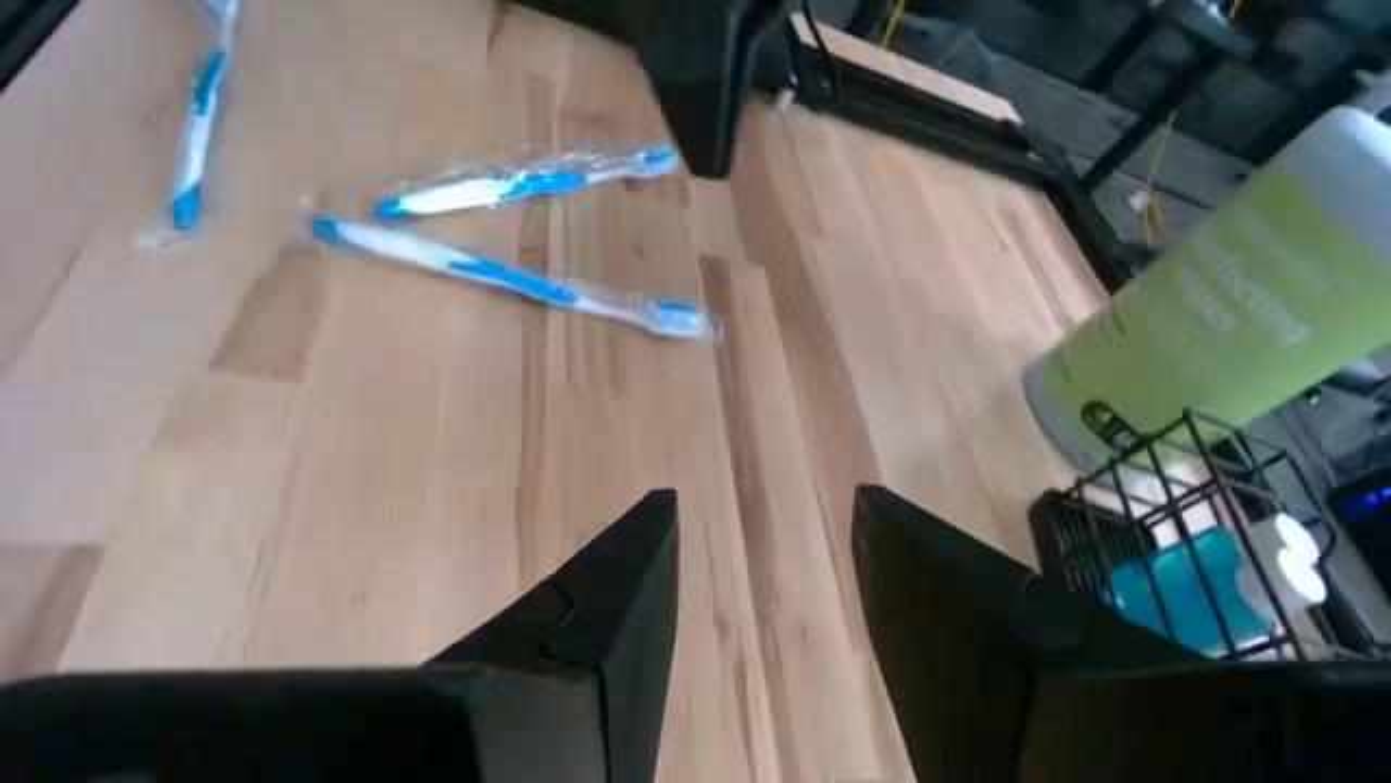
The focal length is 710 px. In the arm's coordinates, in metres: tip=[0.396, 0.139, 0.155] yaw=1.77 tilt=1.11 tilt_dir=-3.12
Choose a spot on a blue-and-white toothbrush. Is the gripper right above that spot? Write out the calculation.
Blue-and-white toothbrush: at (185, 203)
Going straight down, the gripper lands at: (568, 766)
Offset right in the picture ~ -0.190 m
Offset up in the picture ~ 0.188 m
Picture right, in the arm's axes = (cos(yaw), sin(yaw)) = (cos(1.77), sin(1.77)) = (-0.198, 0.980)
Picture up, in the arm's axes = (-sin(yaw), cos(yaw)) = (-0.980, -0.198)
Move = offset right * picture right + offset up * picture up = -0.190 * (-0.198, 0.980) + 0.188 * (-0.980, -0.198) = (-0.147, -0.223) m
Target = tip + move = (0.396, 0.139) + (-0.147, -0.223) = (0.249, -0.084) m
Distance to move = sqrt((-0.147)**2 + (-0.223)**2) = 0.267 m
Lined up (within 0.02 m)? 0.267 >= 0.02, so no
